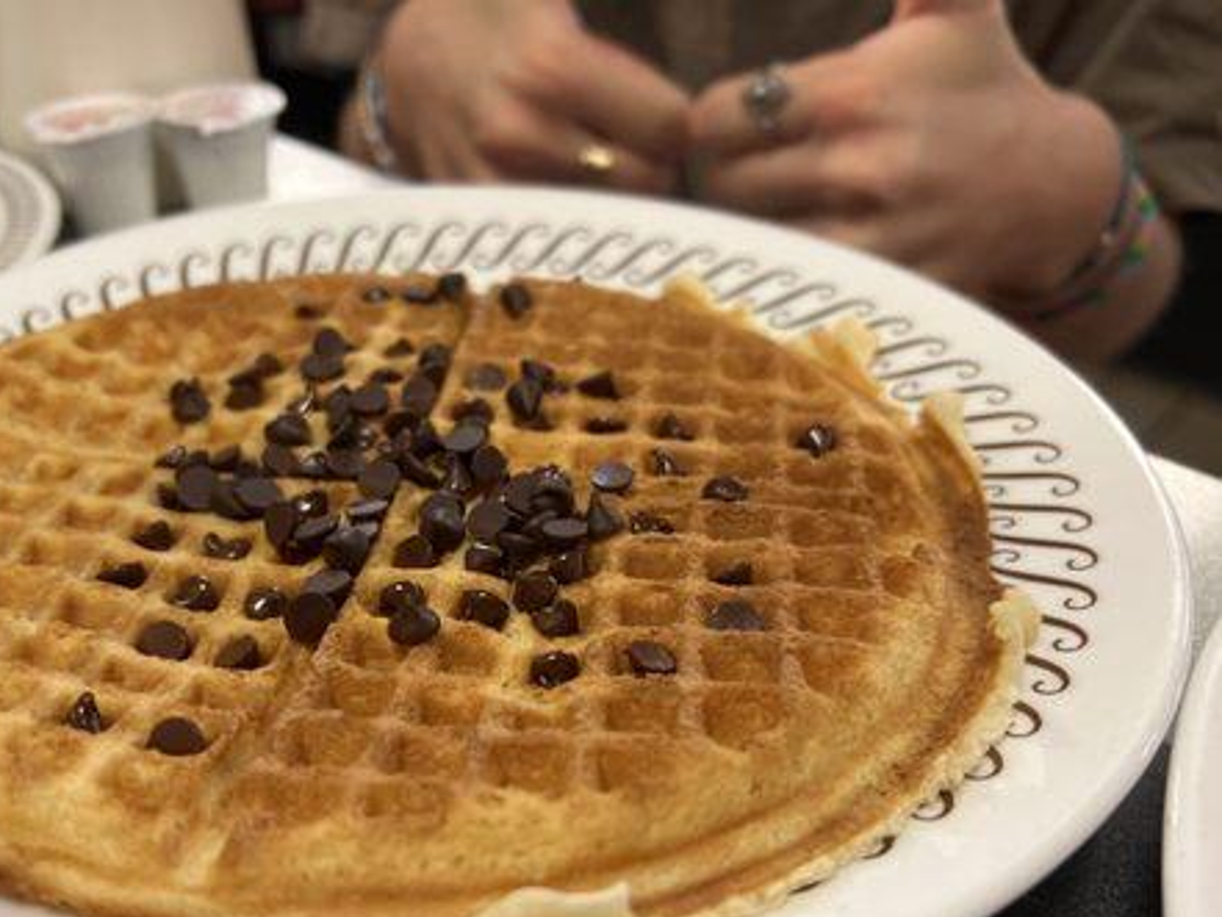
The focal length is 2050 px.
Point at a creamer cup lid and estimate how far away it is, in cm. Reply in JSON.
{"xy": [223, 106], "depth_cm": 66.8}
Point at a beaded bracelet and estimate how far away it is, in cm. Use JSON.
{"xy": [1107, 250], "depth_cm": 69.1}
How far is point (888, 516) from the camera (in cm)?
50.4
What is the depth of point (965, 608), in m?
0.484
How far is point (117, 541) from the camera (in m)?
0.508
